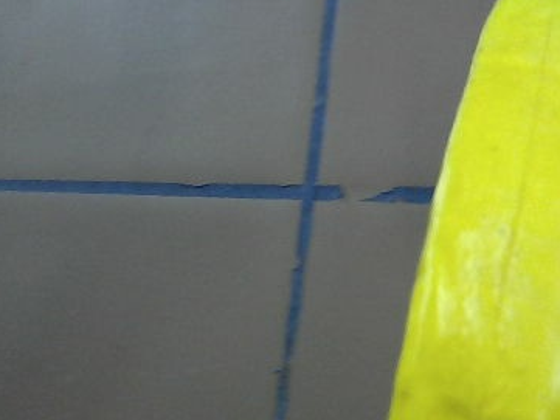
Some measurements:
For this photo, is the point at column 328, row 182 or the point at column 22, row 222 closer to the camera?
The point at column 328, row 182.
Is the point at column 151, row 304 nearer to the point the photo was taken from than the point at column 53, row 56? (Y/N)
Y.
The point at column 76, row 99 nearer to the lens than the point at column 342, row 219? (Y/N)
N.
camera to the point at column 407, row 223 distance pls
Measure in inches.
Approximately 16.1in.
